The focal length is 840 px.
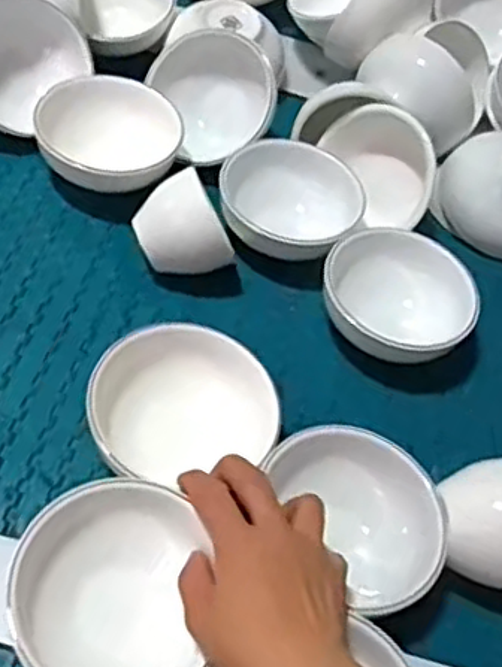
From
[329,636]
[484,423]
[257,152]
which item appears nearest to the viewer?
[329,636]

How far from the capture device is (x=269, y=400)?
21.00 inches

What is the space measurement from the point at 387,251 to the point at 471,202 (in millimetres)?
117

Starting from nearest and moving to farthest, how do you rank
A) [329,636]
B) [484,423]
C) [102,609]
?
[329,636] < [102,609] < [484,423]

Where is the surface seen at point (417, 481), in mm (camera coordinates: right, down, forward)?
(98, 87, 500)

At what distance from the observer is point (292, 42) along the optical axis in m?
0.807

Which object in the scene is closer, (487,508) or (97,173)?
(487,508)

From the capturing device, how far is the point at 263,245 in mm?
651

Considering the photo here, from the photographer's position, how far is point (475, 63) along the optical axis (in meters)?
0.776

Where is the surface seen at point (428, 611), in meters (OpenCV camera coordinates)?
(0.107, 0.167, 0.516)

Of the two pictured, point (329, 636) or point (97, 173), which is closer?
point (329, 636)

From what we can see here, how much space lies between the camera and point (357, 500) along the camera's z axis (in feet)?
1.674

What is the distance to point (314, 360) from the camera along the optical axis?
2.025 ft

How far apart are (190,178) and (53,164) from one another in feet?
0.415

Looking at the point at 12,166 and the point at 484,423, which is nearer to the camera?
the point at 484,423

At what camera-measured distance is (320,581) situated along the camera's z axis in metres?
0.423

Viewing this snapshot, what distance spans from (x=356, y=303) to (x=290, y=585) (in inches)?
11.07

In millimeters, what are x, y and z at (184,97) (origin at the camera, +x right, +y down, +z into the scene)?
(-57, -204, 720)

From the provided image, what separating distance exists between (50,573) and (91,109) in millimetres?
372

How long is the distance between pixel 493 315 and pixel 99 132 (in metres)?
0.351

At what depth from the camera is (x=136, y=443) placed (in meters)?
0.532

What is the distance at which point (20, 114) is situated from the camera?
2.289 ft

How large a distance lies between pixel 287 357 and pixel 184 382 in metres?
0.100
